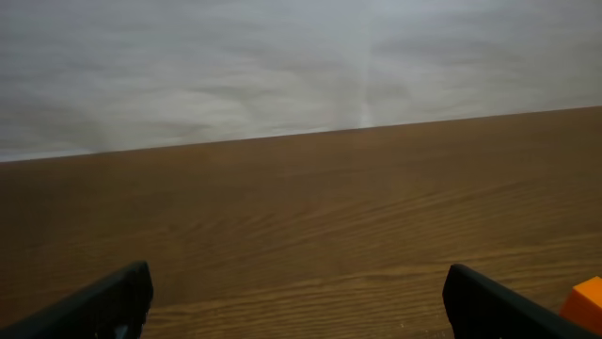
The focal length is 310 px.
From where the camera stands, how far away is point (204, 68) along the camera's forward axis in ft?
1.843

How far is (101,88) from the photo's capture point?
0.543 metres

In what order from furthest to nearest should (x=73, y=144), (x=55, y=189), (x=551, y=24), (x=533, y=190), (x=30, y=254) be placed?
1. (x=551, y=24)
2. (x=73, y=144)
3. (x=55, y=189)
4. (x=533, y=190)
5. (x=30, y=254)

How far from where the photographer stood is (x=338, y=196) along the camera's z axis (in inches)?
17.69

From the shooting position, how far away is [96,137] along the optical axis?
58.4 cm

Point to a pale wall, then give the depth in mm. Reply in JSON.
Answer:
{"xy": [282, 56], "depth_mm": 576}

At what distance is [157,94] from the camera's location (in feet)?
1.865

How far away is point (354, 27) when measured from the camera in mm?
571

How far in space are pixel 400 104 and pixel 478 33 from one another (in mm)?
203

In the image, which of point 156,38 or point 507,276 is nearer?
point 507,276

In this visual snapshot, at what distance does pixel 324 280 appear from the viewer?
315 millimetres

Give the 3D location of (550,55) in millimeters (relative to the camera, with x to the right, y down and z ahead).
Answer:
(565, -254, 666)

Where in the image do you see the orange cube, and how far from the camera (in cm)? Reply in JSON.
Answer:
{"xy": [585, 303], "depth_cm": 21.1}

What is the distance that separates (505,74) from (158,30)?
2.362 ft

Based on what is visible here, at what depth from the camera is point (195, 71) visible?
56.2 centimetres

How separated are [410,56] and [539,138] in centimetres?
30.5

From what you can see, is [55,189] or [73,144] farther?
[73,144]

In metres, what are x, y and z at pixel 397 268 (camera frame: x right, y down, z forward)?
(0.110, 0.105, 0.325)

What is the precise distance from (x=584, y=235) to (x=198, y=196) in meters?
0.502
